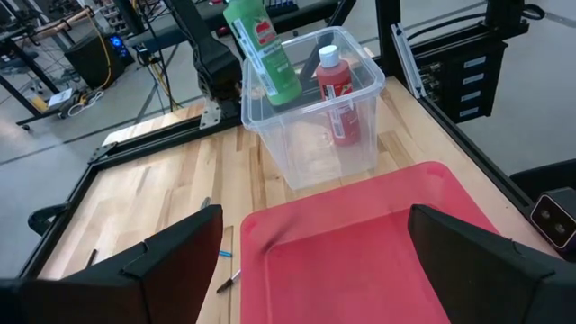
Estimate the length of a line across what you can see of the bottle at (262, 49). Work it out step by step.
Real span ≈ 4.6 cm
Opposite edges: (247, 57), (280, 41)
Span in pixels = √((280 − 247)² + (57 − 41)²) = 37 px
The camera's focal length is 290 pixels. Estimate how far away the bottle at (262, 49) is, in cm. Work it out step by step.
Distance = focal length × real span / span in pixels = 290 × 4.6 / 37 = 36.1 cm
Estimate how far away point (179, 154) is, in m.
0.650
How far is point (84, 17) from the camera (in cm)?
435.6
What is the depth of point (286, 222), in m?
0.380
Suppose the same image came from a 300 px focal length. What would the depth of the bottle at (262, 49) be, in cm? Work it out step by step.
Distance = focal length × real span / span in pixels = 300 × 4.6 / 37 = 37.3 cm
